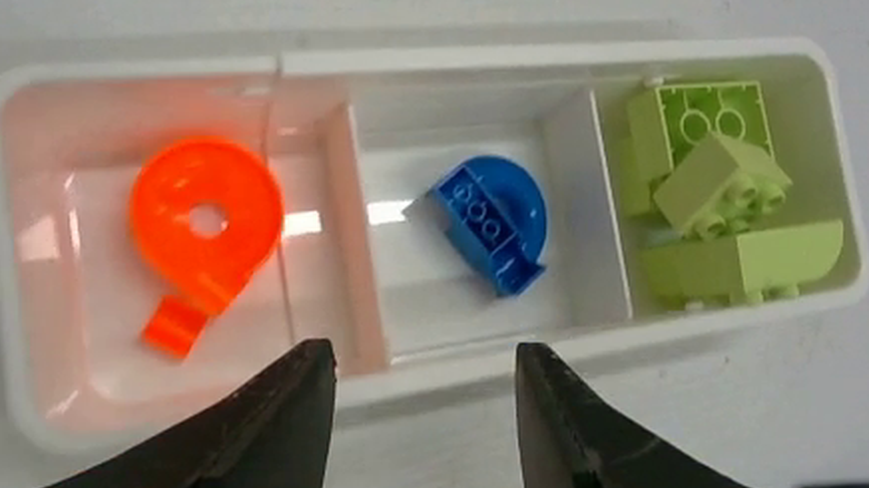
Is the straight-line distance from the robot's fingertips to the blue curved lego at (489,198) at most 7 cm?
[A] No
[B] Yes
[A] No
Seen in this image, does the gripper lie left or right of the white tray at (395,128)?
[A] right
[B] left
[A] right
